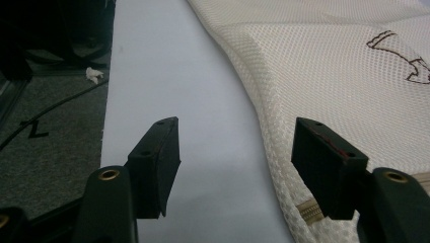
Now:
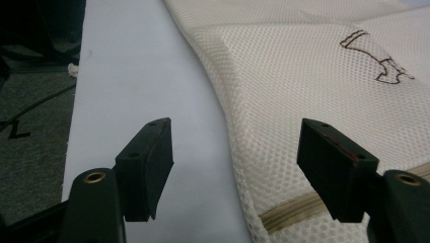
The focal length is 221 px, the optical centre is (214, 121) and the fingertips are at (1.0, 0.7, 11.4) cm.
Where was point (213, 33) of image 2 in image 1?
[242, 30]
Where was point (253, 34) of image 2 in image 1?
[280, 33]
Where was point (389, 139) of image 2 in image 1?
[426, 137]
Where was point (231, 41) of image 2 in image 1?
[260, 38]
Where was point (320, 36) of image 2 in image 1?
[347, 36]
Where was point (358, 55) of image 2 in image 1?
[386, 55]
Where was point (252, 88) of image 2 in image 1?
[281, 83]
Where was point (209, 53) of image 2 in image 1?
[238, 49]
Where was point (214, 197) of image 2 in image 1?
[248, 187]
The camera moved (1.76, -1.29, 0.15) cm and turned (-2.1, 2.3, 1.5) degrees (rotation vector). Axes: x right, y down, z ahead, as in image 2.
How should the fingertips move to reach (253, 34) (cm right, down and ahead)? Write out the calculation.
Match in image 1: (280, 33)
Lens distortion: small
Corrected for the turn = (280, 33) rotated by (2.1, -2.3, -1.5) degrees = (269, 23)
Parallax in x = 269 - 253 = 16 px
Pixels from centre = 269 - 214 = 55 px
Depth = (focal length · move right - pixels from centre · move ahead) / parallax = (221 · 1.76 - 55 · 0.15) / 16 = (388.96 - 8.25) / 16 = 380.71 / 16 = 23.8 cm
Right of the camera = (x - centre x) · depth / focal length = (253 - 214) · 23.8 / 221 = 4.2 cm
Down from the camera = (y - centre y) · depth / focal length = (34 - 121) · 23.8 / 221 = -9.4 cm
Offset = (right, down, depth) - fingertips = (4.2, -9.4, 23.8) - (1.0, 0.7, 11.4) = (3.2, -10.1, 12.4) cm
Between the fingers? no
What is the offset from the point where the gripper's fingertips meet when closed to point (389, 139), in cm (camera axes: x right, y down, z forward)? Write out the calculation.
Match in image 1: (426, 137)
Lens distortion: small
Corrected for the turn = (426, 137) rotated by (2.1, -2.3, -1.5) degrees = (410, 123)
Parallax in x = 410 - 389 = 21 px
Pixels from centre = 410 - 214 = 196 px
Depth = (focal length · move right - pixels from centre · move ahead) / parallax = (221 · 1.76 - 196 · 0.15) / 21 = (388.96 - 29.4) / 21 = 359.56 / 21 = 17.1 cm
Right of the camera ≈ 13.7 cm
Down from the camera ≈ 1.4 cm
Offset = (right, down, depth) - fingertips = (13.7, 1.4, 17.1) - (1.0, 0.7, 11.4) = (12.7, 0.7, 5.7) cm
Between the fingers? no
